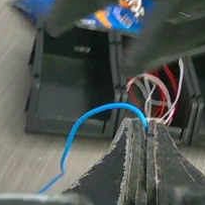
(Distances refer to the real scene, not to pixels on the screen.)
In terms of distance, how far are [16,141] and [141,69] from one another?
0.375 metres

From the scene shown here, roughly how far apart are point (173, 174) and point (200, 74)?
0.667 m

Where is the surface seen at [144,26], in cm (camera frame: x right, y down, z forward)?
(2.3, -4.1, 21.1)

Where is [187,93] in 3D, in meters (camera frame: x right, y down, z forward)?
(0.131, -0.014, 0.603)

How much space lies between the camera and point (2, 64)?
63.5cm

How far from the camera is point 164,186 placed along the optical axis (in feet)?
0.274

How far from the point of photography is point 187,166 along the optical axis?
0.096 metres

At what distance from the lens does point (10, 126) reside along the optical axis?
0.571m

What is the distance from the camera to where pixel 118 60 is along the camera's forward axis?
59.4 centimetres

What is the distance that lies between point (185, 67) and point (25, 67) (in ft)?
0.832

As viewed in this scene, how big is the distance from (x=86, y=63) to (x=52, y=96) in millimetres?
97

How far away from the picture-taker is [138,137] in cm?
12.0

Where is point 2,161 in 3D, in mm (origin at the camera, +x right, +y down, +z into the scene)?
(-127, 76, 537)

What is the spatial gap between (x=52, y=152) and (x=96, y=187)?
488 mm

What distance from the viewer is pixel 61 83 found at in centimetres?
64.1

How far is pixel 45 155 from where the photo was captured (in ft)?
1.831

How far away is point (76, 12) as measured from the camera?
27.5 cm
